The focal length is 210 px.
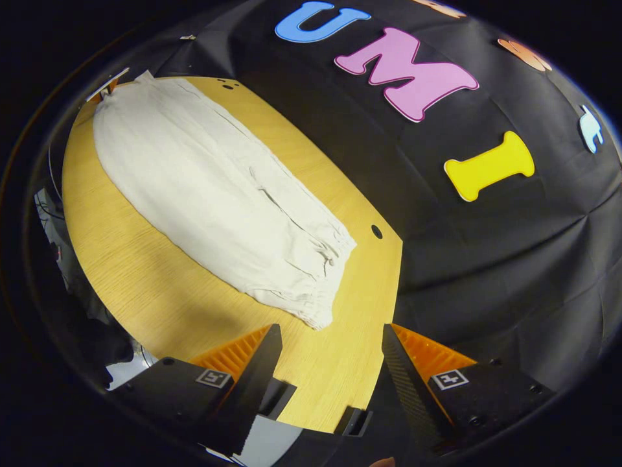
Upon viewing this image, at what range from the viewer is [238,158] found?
40.0 cm

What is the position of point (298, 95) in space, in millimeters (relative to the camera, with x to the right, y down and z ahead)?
(-62, -560, 593)

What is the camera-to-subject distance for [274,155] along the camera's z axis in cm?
49.1

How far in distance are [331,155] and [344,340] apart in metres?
0.664

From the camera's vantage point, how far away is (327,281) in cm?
35.7

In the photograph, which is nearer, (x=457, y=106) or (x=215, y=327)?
(x=215, y=327)

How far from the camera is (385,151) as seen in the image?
1.952ft

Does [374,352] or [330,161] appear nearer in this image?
[374,352]

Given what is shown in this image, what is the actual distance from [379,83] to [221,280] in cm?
68.7

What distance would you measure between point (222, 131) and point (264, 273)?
15.38 inches

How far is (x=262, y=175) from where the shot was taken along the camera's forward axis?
0.418 metres

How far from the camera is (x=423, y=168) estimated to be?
0.555 metres

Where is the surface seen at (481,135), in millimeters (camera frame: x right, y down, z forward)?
(477, -330, 380)

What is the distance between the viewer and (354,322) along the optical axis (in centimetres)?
33.6

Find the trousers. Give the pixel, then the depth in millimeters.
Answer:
(208,188), 308 millimeters

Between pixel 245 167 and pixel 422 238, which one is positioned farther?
pixel 422 238

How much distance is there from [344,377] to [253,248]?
271 millimetres

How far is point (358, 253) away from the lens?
1.567 feet
